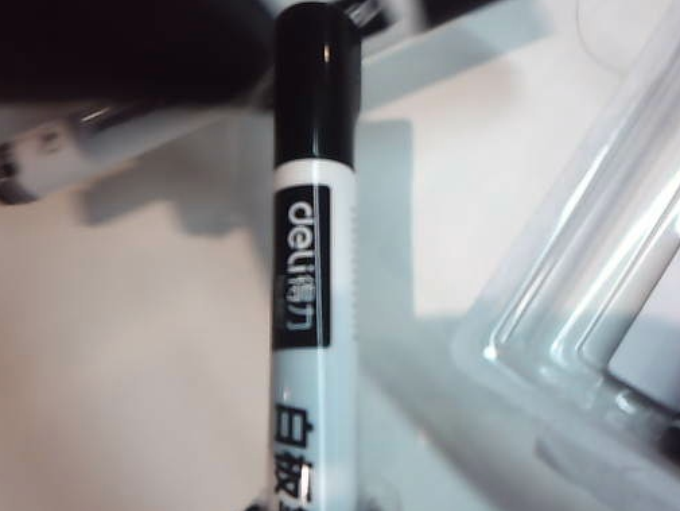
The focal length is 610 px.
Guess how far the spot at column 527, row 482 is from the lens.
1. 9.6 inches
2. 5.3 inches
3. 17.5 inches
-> 2.
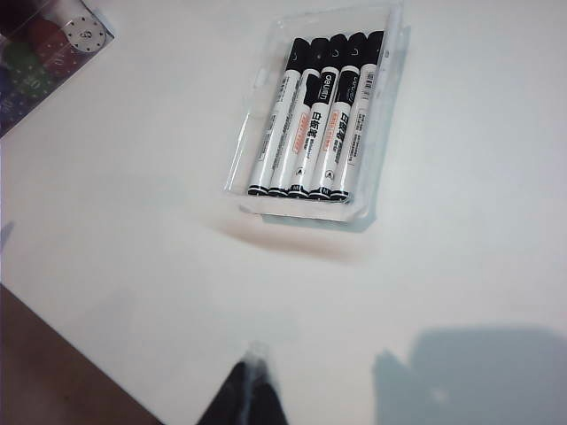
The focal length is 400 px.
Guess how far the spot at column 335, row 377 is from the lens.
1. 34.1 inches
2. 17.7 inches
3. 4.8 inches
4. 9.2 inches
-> 4.
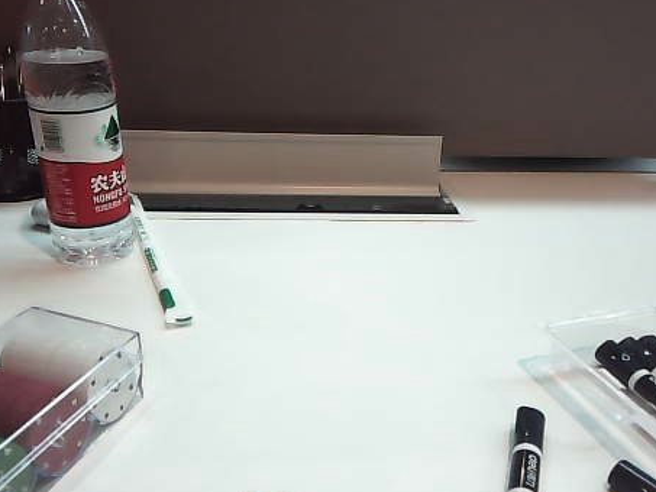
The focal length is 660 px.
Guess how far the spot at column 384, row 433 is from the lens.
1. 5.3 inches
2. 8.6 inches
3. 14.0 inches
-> 3.
